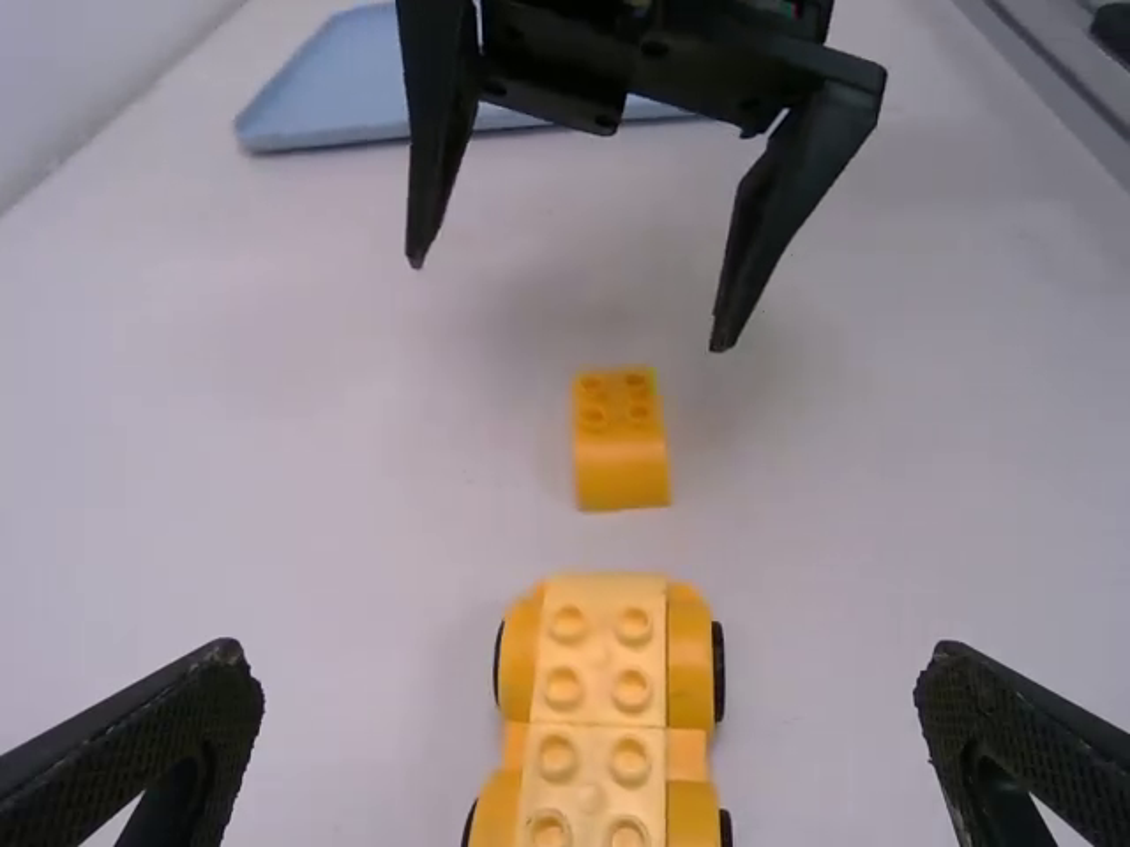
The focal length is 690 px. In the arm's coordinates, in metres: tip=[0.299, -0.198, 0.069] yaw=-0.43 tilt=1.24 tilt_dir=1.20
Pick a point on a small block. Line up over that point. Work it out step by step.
Small block: at (622, 440)
Going straight down, the gripper lands at: (638, 818)
Offset right in the picture ≈ 0.000 m
Offset up in the picture ≈ 0.120 m
Picture right, in the arm's axes = (cos(yaw), sin(yaw)) = (cos(-0.43), sin(-0.43)) = (0.909, -0.417)
Picture up, in the arm's axes = (-sin(yaw), cos(yaw)) = (0.417, 0.909)
Move = offset right × picture right + offset up × picture up = 0.000 × (0.909, -0.417) + 0.120 × (0.417, 0.909) = (0.050, 0.109) m
New position = tip + move = (0.299, -0.198) + (0.050, 0.109) = (0.349, -0.089) m
Length of the move = √(0.050² + 0.109²) = 0.120 m
Already lined up (within 0.02 m)? 0.120 ≥ 0.02, so no
